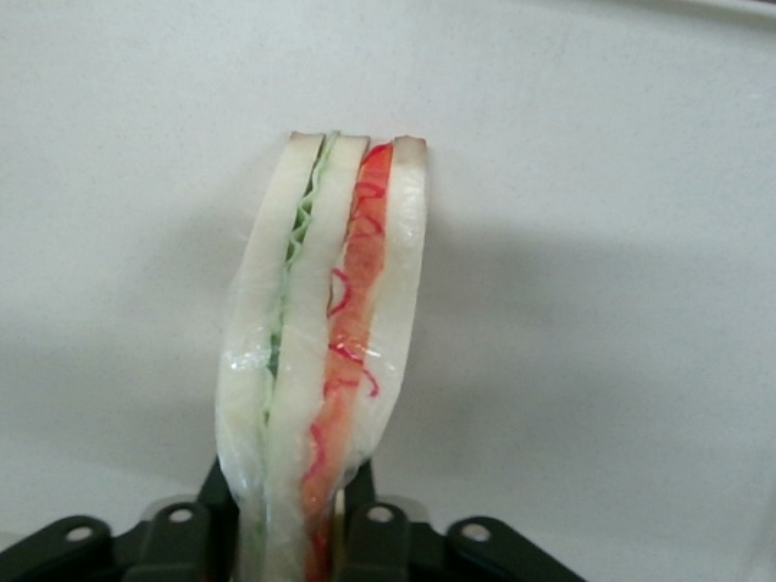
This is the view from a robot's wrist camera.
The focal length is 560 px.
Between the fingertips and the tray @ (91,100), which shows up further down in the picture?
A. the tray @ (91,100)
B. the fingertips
B
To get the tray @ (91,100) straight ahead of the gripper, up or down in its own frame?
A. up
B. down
A
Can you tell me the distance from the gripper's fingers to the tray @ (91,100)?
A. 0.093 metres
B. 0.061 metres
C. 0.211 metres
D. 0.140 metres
D
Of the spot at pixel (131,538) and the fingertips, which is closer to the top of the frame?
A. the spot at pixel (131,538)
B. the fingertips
B
